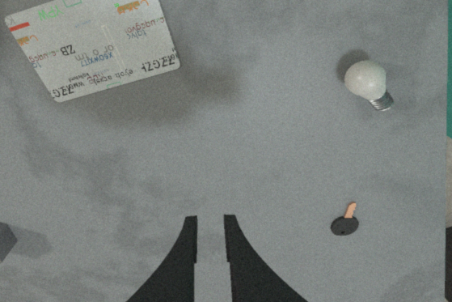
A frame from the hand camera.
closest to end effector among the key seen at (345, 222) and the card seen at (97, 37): the card
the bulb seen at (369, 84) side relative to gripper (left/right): right
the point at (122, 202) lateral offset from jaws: 72mm to the left
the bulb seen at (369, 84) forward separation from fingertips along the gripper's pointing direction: 54mm
